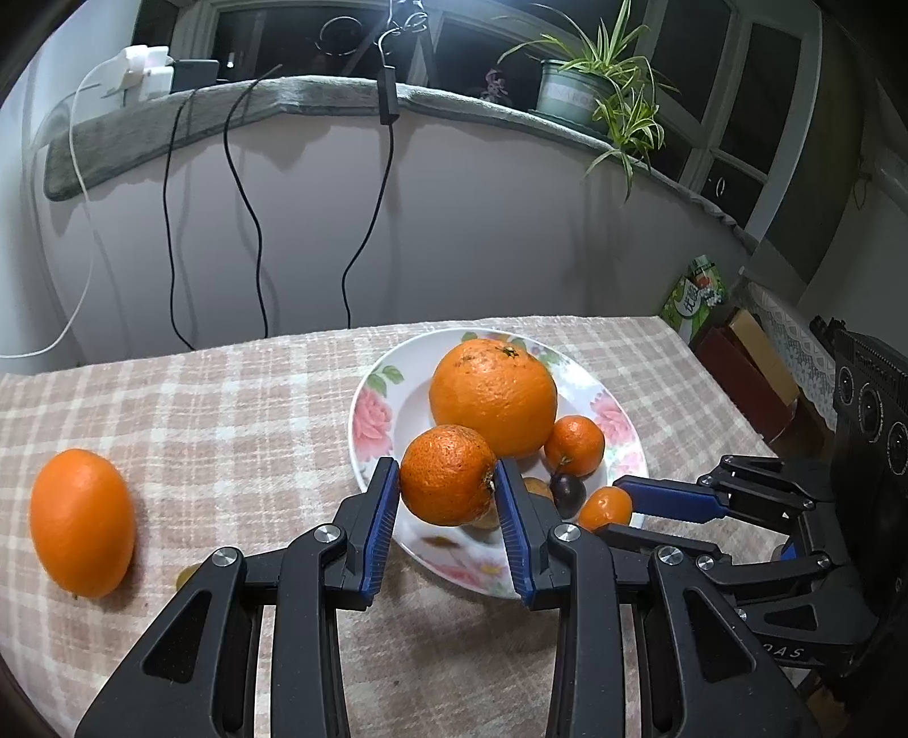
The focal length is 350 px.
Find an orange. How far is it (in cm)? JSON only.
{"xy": [490, 388], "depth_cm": 17.2}
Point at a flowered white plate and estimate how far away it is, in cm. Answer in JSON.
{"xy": [389, 408], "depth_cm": 19.6}
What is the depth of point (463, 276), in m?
0.499
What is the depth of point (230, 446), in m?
0.176
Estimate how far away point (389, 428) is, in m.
0.188
